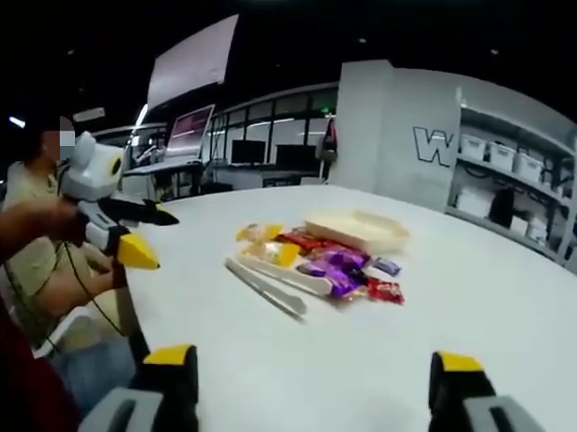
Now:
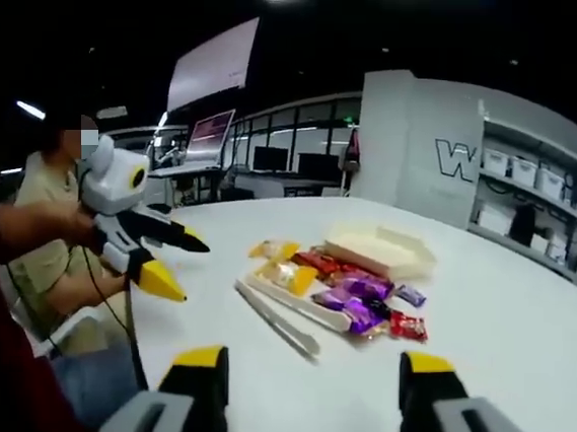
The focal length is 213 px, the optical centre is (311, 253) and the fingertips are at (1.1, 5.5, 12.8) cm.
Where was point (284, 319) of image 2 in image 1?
[272, 287]
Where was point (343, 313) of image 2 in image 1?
[325, 279]
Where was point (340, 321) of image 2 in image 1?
[322, 286]
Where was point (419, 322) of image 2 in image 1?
[394, 286]
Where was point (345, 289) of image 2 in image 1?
[326, 261]
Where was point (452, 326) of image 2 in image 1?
[428, 292]
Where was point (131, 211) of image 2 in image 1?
[110, 198]
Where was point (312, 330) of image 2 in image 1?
[298, 294]
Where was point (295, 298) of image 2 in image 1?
[281, 269]
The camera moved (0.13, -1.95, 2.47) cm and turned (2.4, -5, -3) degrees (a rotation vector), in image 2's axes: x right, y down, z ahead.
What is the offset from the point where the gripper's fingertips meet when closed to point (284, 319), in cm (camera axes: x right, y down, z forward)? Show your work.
Same point in image 1: (272, 287)
Lens distortion: too large to triangulate
Depth by eye ≈ 18.0 cm
Right of the camera ≈ -2.4 cm
Down from the camera ≈ 5.8 cm
Offset = (right, down, depth) − fingertips = (-2.4, 5.8, 18.0) − (1.1, 5.5, 12.8) = (-3.5, 0.3, 5.2) cm
Between the fingers? no
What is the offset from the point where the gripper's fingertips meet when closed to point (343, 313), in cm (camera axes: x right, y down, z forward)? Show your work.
Same point in image 1: (325, 279)
Lens distortion: too large to triangulate
Depth by eye ≈ 18.8 cm
Right of the camera ≈ 2.9 cm
Down from the camera ≈ 5.5 cm
Offset = (right, down, depth) − fingertips = (2.9, 5.5, 18.8) − (1.1, 5.5, 12.8) = (1.8, 0.0, 6.0) cm
Between the fingers? no
